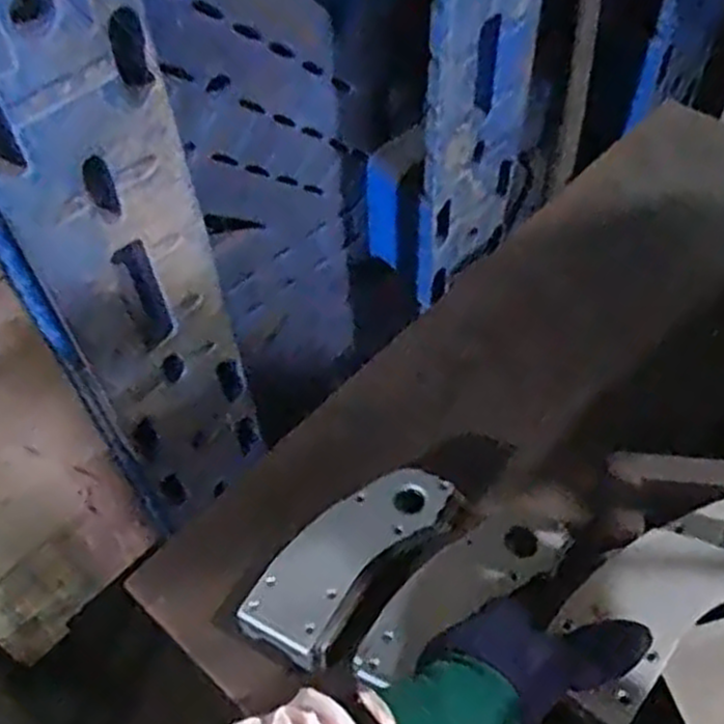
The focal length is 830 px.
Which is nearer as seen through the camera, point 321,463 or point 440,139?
point 321,463

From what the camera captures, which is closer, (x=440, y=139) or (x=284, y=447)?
(x=284, y=447)

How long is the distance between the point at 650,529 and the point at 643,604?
0.049 meters

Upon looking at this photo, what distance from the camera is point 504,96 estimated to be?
35.39 inches

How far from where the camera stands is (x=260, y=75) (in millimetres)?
815

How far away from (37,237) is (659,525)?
474 millimetres

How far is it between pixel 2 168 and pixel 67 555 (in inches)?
29.64

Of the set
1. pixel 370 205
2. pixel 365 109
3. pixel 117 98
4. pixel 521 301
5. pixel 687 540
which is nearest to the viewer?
pixel 687 540

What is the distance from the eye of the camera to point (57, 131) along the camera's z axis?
55.8 cm

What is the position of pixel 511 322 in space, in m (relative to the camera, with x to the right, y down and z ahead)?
(0.142, -0.038, 0.791)

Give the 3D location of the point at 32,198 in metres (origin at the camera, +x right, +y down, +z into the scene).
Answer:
(-0.230, -0.114, 0.580)

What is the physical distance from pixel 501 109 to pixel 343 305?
36.1 centimetres

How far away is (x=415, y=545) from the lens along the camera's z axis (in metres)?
0.623

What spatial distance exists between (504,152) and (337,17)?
0.825ft

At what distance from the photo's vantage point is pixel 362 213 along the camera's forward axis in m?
1.057

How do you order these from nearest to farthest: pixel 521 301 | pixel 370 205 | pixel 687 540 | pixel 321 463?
pixel 687 540
pixel 321 463
pixel 521 301
pixel 370 205

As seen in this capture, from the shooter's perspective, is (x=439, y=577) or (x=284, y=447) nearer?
(x=439, y=577)

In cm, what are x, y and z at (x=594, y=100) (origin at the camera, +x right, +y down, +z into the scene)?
(33.2, -37.3, 120.3)

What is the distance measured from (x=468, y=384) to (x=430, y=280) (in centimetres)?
29.8

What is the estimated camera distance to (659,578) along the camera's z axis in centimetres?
48.1

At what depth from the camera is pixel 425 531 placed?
623 millimetres

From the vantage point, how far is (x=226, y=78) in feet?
2.574

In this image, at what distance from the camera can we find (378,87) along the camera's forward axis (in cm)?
94.1
